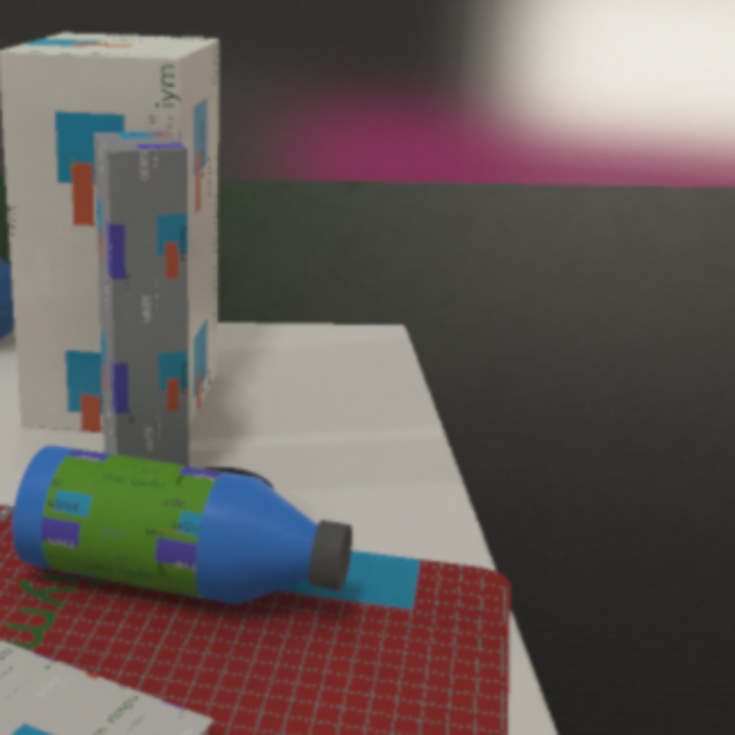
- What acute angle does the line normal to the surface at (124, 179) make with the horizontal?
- Roughly 0 degrees
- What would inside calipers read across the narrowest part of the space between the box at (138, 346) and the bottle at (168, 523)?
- Roughly 38 mm
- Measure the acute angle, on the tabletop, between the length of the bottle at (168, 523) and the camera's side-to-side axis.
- Roughly 12 degrees
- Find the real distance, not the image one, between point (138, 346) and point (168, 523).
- Roughly 120 mm
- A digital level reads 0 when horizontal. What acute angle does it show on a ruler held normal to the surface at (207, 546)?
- Roughly 21 degrees
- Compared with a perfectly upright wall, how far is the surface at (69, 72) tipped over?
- Roughly 0 degrees
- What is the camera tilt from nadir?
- Roughly 68 degrees
